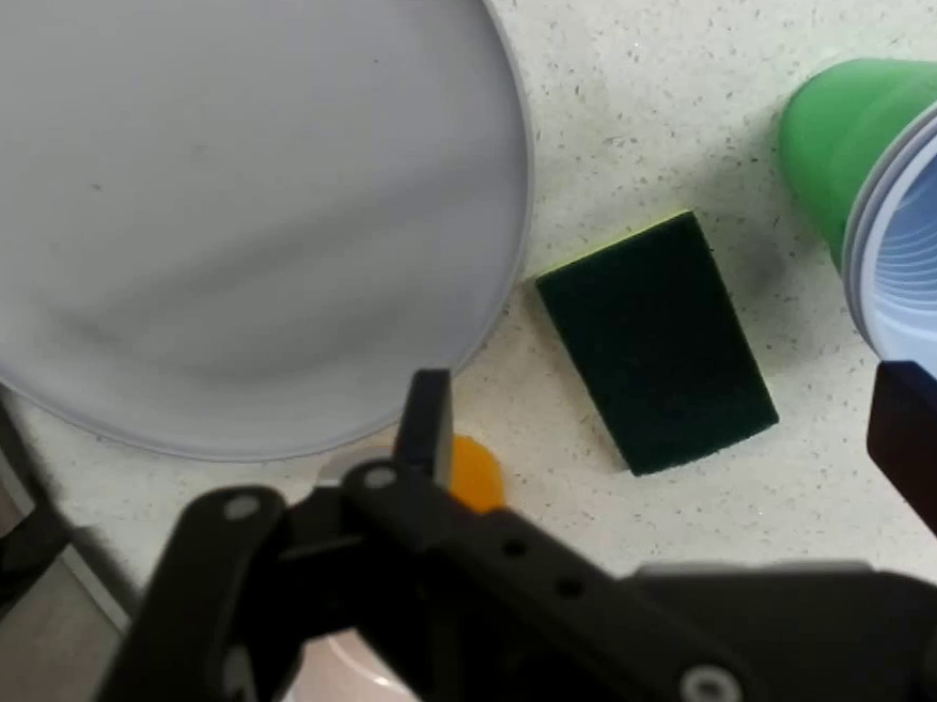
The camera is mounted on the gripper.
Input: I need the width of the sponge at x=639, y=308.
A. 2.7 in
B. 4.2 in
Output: A
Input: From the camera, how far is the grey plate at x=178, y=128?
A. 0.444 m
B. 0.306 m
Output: B
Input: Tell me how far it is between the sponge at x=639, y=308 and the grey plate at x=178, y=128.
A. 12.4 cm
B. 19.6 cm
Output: B
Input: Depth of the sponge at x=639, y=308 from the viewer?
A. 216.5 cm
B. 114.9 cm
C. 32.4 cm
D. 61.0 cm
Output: C
